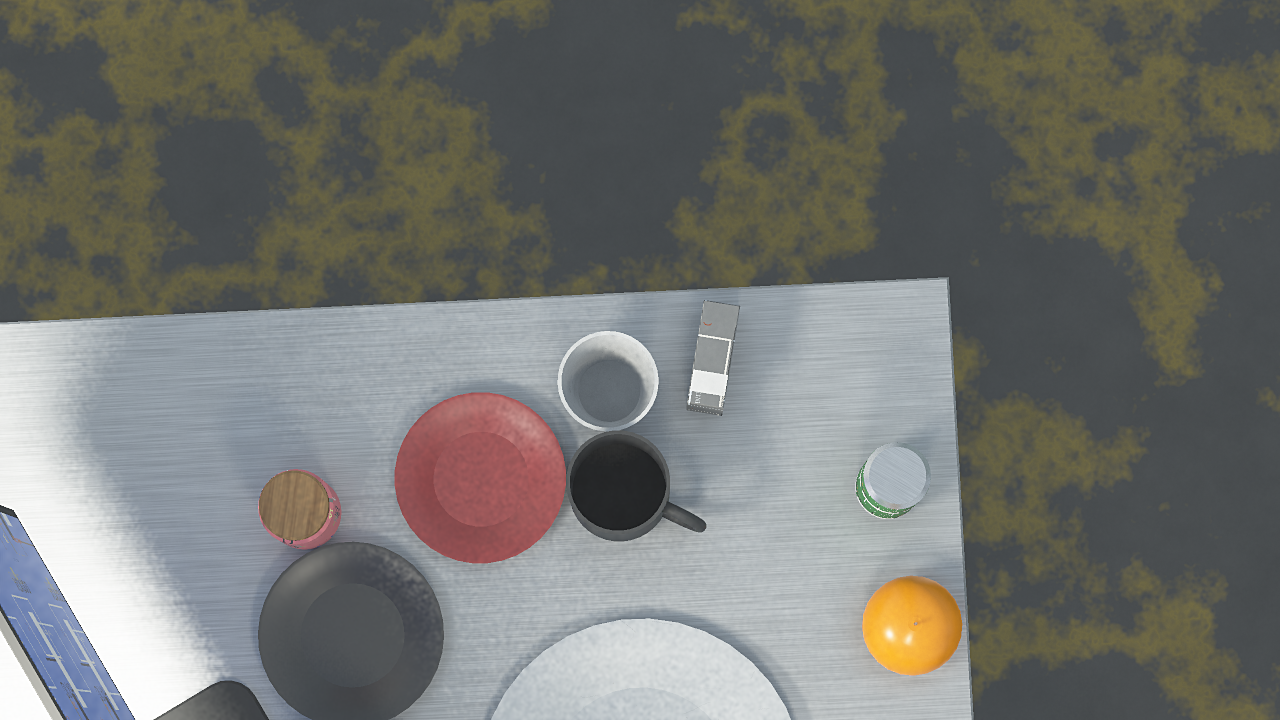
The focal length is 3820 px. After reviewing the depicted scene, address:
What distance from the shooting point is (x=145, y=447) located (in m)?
3.143

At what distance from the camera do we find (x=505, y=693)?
3.101 metres

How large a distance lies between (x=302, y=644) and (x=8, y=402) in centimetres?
31.5

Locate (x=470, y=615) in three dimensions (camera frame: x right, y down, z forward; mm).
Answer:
(-139, 209, 3128)

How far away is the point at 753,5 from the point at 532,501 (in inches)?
33.15

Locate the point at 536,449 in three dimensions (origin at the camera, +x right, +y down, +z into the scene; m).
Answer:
(-0.085, 0.073, 3.130)

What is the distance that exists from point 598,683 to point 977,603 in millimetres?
722

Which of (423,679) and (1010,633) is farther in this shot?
(1010,633)

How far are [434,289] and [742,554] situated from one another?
29.04 inches

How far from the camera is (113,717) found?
288.3cm

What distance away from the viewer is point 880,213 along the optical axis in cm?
377.7

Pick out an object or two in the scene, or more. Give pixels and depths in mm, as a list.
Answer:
- cup [608, 381]: 3143 mm
- jar [299, 509]: 3033 mm

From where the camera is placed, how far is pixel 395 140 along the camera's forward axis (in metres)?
3.787

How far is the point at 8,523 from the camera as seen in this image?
294.3 centimetres

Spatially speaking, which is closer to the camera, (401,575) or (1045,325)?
(401,575)

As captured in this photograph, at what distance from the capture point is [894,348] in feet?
10.330

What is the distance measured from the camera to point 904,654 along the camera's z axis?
305.6 cm
